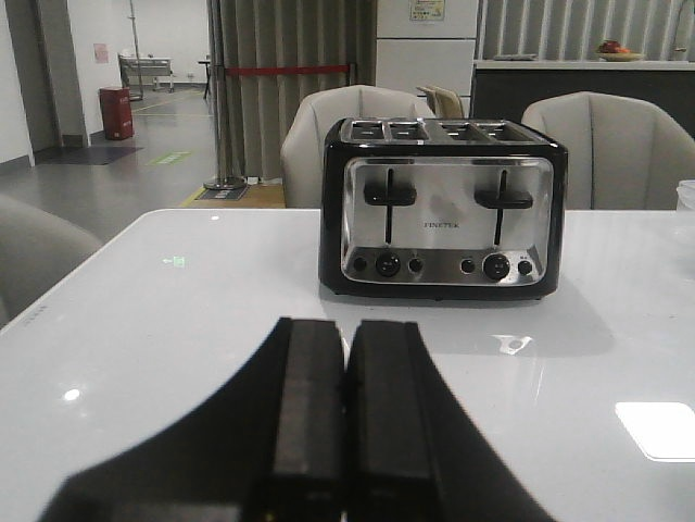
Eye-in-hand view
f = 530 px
**Question:** Say the depth of the point at (444, 191). I need it in cm. Digits only.
**Answer:** 55.3

**Question:** Which has the lower depth value, the point at (234, 430) or the point at (15, 386)?
**Answer:** point at (234, 430)

**Question:** Let me know the depth of the point at (391, 210). I need it in cm. Digits only.
**Answer:** 55.9

**Question:** Compared with the point at (171, 281), is the point at (677, 173) farther from the camera? Reply YES or NO.
**Answer:** YES

**Question:** Quick one: depth of the point at (579, 300) (cm)? Digits only.
**Answer:** 61.0

**Question:** Quick check: how far is the point at (391, 210) from the point at (15, 386) (cm)? Digits only.
**Answer:** 37.3

